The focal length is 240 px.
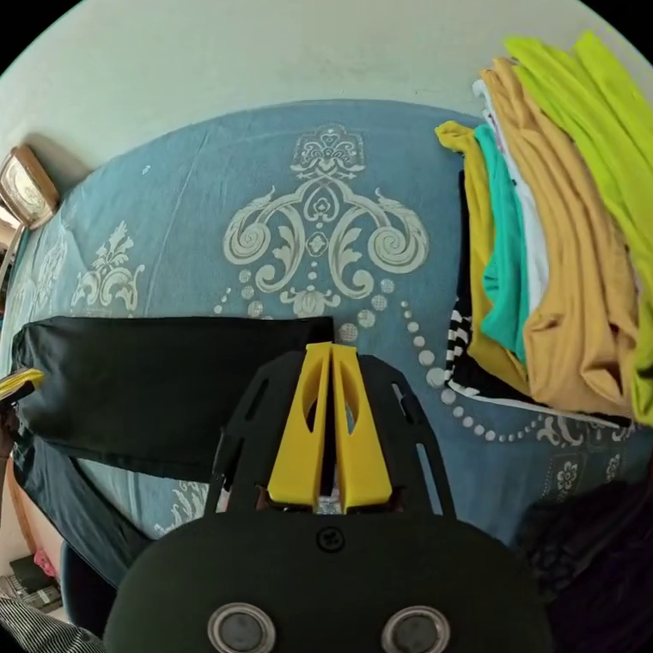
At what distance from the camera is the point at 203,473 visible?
0.252 meters

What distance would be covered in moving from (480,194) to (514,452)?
0.311 metres

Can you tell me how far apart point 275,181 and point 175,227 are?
0.189 meters

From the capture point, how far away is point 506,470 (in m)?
0.207

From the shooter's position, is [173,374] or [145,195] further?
[145,195]

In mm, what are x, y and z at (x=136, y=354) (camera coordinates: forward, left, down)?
(310, 301, 35)

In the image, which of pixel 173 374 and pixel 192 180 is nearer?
pixel 173 374

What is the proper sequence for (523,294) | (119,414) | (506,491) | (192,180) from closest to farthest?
(523,294) < (506,491) < (119,414) < (192,180)

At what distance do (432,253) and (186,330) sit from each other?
1.138 ft

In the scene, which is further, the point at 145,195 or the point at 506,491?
the point at 145,195

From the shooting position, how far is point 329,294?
0.957ft

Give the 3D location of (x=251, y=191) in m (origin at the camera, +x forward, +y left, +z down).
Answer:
(0.352, 0.121, -0.222)

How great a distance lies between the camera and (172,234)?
0.357 m

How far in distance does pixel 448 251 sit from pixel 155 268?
45.4 centimetres

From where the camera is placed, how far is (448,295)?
0.274m

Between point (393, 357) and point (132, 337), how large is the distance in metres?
0.396

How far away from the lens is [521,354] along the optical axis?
0.156 meters

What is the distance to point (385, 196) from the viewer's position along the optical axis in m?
0.320

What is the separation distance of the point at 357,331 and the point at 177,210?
393 mm

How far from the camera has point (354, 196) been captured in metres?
0.325

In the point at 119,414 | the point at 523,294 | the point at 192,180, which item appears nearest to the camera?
the point at 523,294

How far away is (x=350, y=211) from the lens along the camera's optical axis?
31.8 cm

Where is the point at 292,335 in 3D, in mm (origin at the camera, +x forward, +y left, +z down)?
(283, 40, 10)
